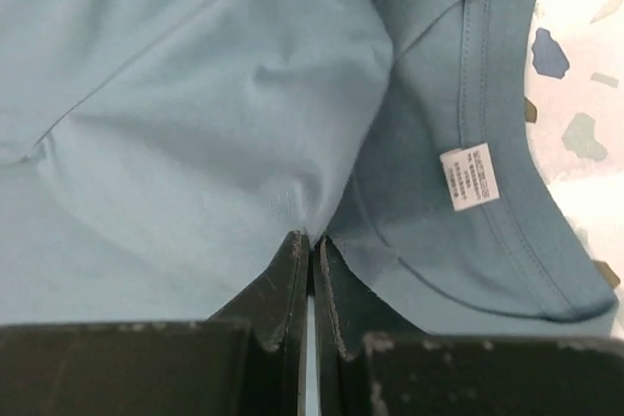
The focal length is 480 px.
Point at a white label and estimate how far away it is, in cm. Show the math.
Position in the image: (470, 177)
Endpoints: (463, 150), (478, 204)
Size in pixels = √((478 − 463)² + (204 − 150)²) = 56 px
Actual size ≈ 2.5 cm
Distance = focal length × actual size / size in pixels = 480 × 2.5 / 56 = 21.4 cm
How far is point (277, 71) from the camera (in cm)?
21.3
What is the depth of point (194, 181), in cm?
23.2
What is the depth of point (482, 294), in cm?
22.6
